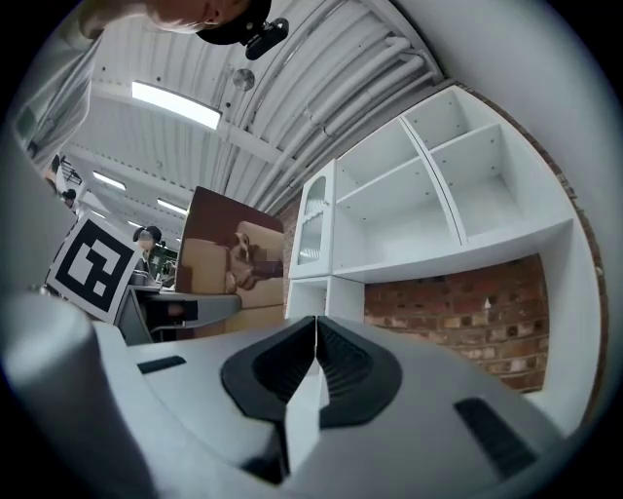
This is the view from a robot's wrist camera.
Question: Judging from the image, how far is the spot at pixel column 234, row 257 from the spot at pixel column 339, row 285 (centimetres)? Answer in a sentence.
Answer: In the real scene, the spot at pixel column 234, row 257 and the spot at pixel column 339, row 285 are separated by 43.4 cm, point to point.

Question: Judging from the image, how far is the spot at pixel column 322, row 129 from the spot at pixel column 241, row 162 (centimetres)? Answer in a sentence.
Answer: In the real scene, the spot at pixel column 322, row 129 and the spot at pixel column 241, row 162 are separated by 141.4 cm, point to point.

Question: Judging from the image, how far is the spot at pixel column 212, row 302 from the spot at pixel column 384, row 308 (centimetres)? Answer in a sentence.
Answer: In the real scene, the spot at pixel column 212, row 302 and the spot at pixel column 384, row 308 are separated by 68.8 cm, point to point.

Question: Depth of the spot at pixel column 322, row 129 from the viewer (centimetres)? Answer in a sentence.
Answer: From the lens, the spot at pixel column 322, row 129 is about 113.3 cm away.

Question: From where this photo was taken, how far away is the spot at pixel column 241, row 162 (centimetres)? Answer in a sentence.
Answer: In camera coordinates, the spot at pixel column 241, row 162 has a depth of 191.2 cm.

